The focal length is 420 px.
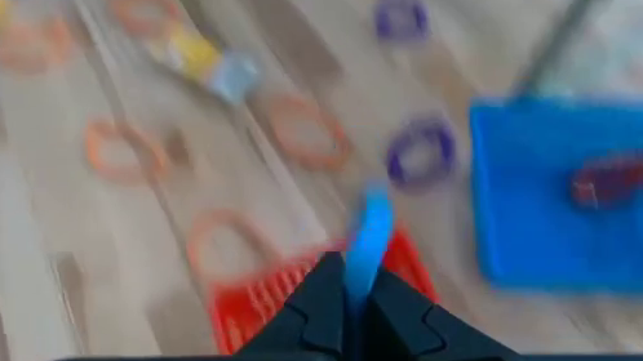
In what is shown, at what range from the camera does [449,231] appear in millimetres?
289

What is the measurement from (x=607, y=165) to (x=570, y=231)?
0.05 m

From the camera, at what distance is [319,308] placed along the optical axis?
0.07 m

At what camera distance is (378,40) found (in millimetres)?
366

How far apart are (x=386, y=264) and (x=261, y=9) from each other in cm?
27.4

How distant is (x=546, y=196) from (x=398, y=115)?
4.79 inches

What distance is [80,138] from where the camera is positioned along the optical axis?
0.34 m

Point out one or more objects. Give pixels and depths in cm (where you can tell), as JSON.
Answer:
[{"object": "blue basket", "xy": [615, 208], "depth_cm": 28.7}, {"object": "blue band", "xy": [369, 243]}]

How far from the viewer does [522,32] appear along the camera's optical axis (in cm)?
36.4

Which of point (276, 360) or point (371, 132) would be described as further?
point (371, 132)

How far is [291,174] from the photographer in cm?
31.3

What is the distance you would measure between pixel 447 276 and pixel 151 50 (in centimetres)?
30.0

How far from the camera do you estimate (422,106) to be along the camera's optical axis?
0.34m

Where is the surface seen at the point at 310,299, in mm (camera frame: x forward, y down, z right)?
(75, 22, -2)

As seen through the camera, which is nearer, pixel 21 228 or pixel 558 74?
pixel 21 228

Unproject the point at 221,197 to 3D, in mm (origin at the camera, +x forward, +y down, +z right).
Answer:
(306, 13, -74)

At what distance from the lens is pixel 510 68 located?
347mm

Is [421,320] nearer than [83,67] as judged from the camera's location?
Yes
